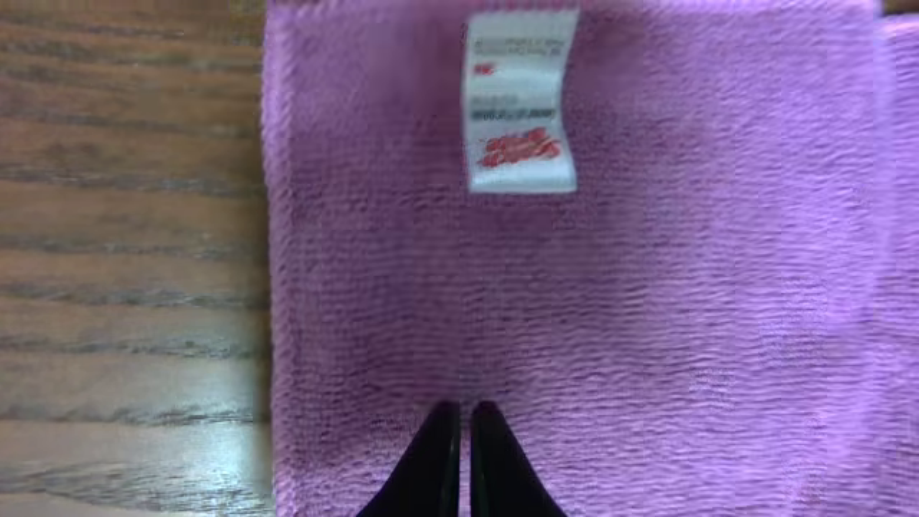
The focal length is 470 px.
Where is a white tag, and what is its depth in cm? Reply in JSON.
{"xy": [521, 99], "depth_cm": 9.8}
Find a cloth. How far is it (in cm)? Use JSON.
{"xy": [646, 316], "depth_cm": 10.4}
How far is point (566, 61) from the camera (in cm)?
9.9
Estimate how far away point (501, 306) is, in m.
0.100
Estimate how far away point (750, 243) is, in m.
0.108
